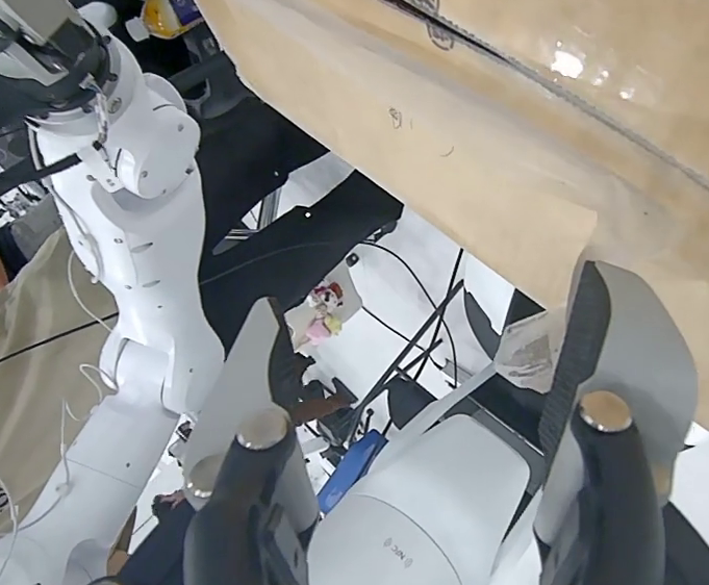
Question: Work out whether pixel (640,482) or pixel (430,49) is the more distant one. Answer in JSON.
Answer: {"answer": "pixel (430,49)"}

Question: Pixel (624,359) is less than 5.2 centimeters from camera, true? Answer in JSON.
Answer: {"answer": false}

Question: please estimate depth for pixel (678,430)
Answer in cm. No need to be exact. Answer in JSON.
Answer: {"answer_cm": 8}

